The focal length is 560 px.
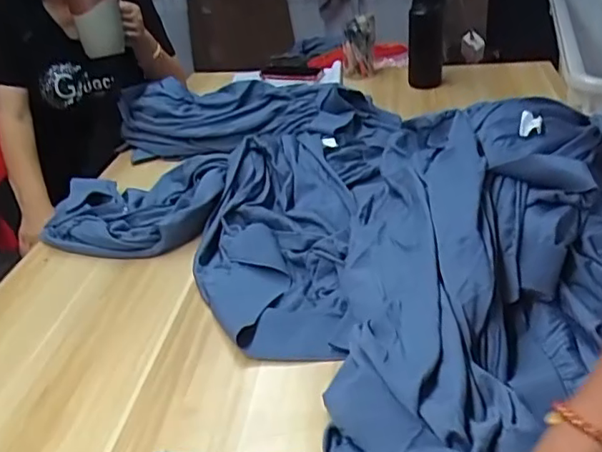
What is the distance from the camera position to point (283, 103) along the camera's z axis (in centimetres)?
114.1

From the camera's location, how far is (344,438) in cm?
57.4

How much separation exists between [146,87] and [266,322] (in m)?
0.659

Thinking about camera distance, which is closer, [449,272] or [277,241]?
[449,272]

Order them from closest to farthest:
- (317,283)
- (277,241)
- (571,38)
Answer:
(317,283) < (277,241) < (571,38)

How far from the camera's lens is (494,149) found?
756 millimetres

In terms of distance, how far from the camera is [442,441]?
52.0cm

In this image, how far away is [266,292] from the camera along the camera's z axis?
77.8cm

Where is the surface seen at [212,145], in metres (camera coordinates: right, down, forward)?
(-0.176, -0.161, 1.126)

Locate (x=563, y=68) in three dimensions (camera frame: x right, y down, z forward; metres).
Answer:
(0.787, -0.472, 1.690)

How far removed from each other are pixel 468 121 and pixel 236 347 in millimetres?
461

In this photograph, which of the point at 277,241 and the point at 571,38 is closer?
the point at 277,241

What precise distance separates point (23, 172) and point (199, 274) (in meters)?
0.584

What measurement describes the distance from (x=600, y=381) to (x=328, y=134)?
740 millimetres

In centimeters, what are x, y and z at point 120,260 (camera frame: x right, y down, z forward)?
(-28.5, 5.5, 88.9)

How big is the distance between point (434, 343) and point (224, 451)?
9.80 inches

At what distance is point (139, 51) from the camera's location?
114.3cm

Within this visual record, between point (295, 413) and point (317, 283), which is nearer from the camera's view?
point (295, 413)

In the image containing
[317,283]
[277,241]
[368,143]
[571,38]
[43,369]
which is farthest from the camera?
[571,38]

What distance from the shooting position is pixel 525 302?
66.7cm

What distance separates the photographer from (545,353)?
0.626 meters

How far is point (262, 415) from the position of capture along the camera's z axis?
633mm

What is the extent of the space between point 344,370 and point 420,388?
99mm
